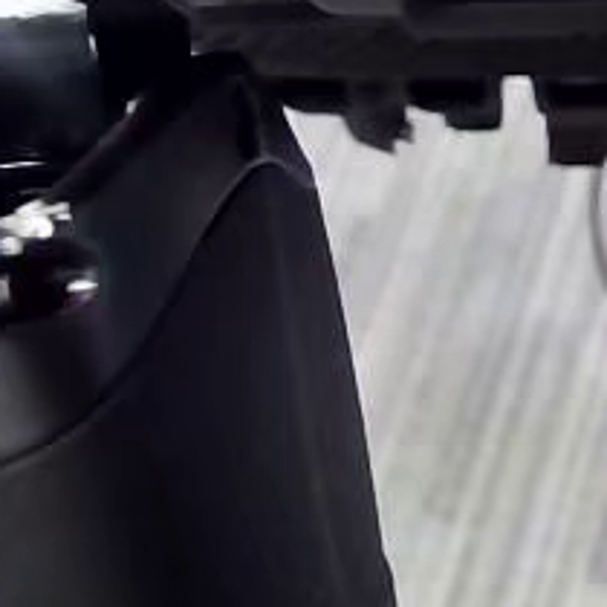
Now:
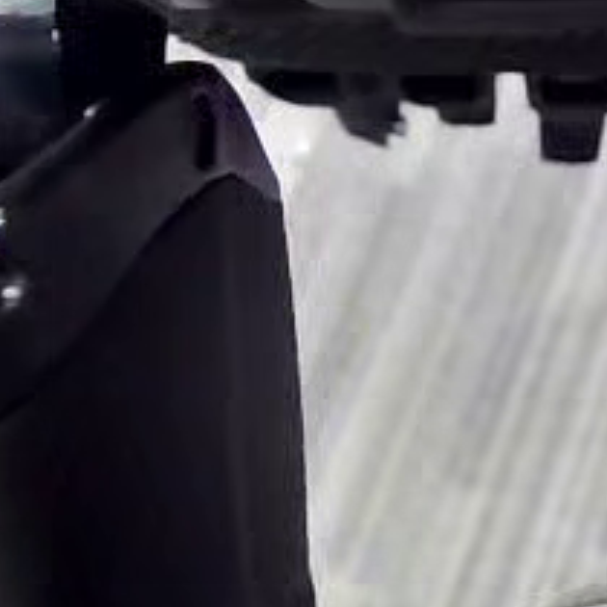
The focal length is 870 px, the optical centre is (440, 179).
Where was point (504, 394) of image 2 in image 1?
[490, 422]
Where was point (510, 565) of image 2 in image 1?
[503, 598]
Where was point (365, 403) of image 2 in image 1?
hidden
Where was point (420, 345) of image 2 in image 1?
[402, 375]
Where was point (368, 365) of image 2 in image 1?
hidden
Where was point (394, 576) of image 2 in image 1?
out of view
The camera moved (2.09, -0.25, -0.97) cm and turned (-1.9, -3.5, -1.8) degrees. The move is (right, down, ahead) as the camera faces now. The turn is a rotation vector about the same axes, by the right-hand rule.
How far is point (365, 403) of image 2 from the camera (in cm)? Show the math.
Match in image 1: hidden, so can't triangulate
Estimated depth ≈ 63.7 cm
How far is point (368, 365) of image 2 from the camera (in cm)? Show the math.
Match in image 1: hidden, so can't triangulate
Estimated depth ≈ 63.9 cm
